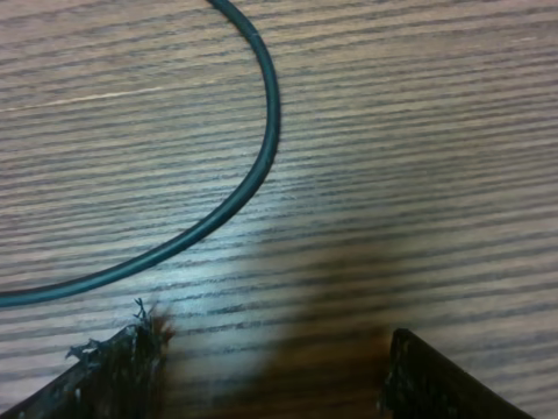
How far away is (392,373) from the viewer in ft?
0.305

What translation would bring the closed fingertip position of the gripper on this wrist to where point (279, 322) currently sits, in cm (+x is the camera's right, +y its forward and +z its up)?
(0.2, 0.6, 0.4)

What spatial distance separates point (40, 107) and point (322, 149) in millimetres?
86

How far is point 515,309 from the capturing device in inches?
3.99

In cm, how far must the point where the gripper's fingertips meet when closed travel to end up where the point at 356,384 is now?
2.4

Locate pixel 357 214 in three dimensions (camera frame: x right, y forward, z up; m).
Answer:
(0.022, 0.106, -0.001)

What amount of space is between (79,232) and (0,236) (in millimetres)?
23

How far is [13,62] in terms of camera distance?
11.6 centimetres

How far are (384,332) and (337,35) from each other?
0.290 feet

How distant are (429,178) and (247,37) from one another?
0.069 meters

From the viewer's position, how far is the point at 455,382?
0.216ft

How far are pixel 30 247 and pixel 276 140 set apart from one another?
0.249ft

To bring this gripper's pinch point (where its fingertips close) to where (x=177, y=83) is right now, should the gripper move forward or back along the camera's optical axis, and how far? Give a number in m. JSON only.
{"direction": "forward", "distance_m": 0.019}

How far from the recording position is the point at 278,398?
3.83 inches

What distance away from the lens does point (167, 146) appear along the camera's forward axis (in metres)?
0.110

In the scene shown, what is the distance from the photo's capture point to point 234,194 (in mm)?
106

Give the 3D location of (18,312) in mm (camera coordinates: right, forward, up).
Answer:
(-71, 102, -28)

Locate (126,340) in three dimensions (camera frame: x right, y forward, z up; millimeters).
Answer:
(-33, 80, -28)

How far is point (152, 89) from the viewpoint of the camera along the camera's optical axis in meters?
0.114

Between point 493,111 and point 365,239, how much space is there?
5.5cm

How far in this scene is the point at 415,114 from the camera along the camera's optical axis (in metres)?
0.111

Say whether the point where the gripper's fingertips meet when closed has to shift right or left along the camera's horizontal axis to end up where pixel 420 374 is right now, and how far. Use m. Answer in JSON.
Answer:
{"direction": "right", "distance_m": 0.030}
